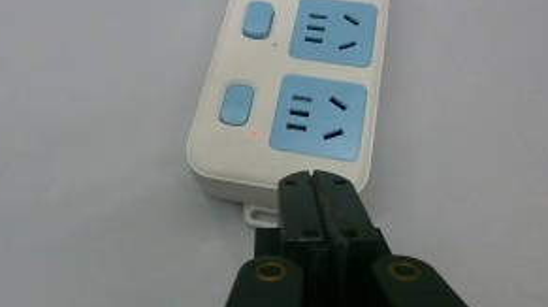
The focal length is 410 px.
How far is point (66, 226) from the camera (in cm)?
17.6
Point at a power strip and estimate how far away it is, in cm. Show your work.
Location: (289, 106)
Edge pixels: (208, 75), (377, 94)
Size in pixels = √((377 − 208)² + (94 − 75)²) = 170 px
Physical size ≈ 6.9 cm
Depth = focal length × physical size ÷ size in pixels = 410 × 6.9 ÷ 170 = 16.6 cm
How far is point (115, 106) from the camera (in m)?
0.197
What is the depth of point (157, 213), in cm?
17.7
